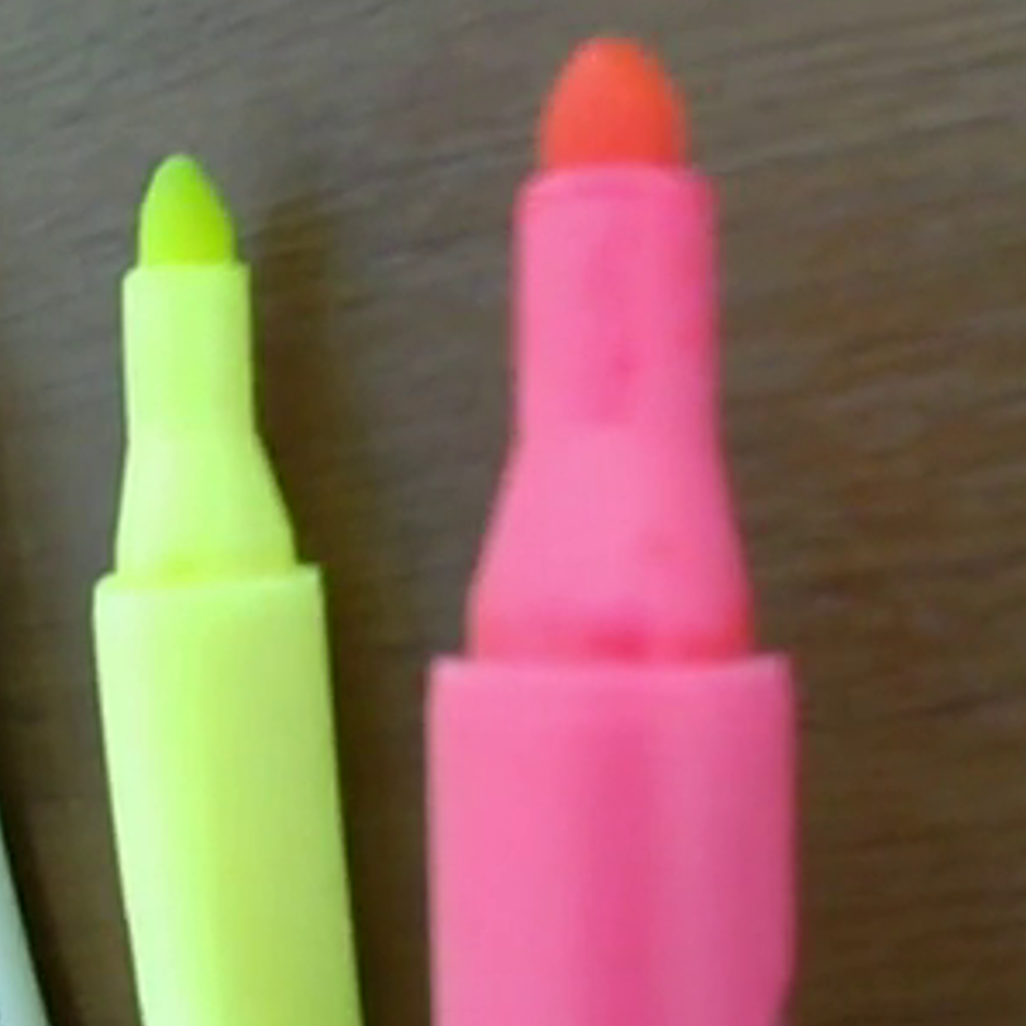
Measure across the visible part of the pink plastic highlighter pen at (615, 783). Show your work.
Physical size ≈ 1.3 cm
Opposite edges: (432, 783), (793, 783)
Apparent size = 793 - 432 = 361 px
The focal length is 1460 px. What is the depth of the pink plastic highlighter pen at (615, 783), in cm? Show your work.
Depth = focal length × physical size / apparent size = 1460 × 1.3 / 361 = 5.3 cm
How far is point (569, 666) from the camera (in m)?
0.052
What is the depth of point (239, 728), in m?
0.087
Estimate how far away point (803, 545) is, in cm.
8.5
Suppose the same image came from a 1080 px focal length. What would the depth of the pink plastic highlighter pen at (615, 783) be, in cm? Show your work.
Depth = focal length × physical size / apparent size = 1080 × 1.3 / 361 = 3.9 cm
